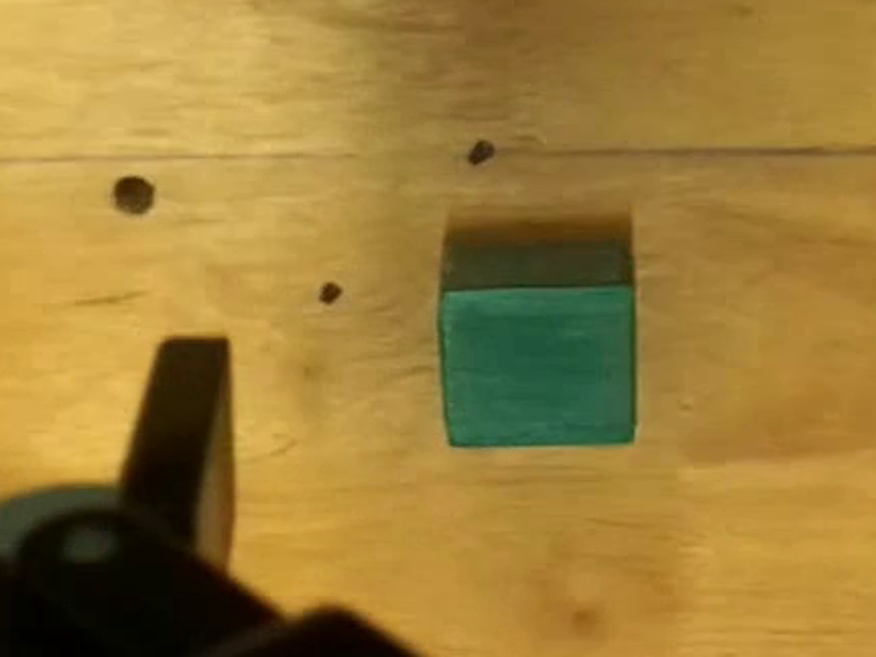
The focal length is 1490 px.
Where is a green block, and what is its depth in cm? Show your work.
Location: (535, 295)
Edges: (536, 243), (536, 446)
Span in the image = 446 - 243 = 203 px
Physical span ≈ 4.6 cm
Depth = focal length × physical span / span in the image = 1490 × 4.6 / 203 = 33.8 cm
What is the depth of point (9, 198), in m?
0.34
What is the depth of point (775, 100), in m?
0.32
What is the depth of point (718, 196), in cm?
32.7
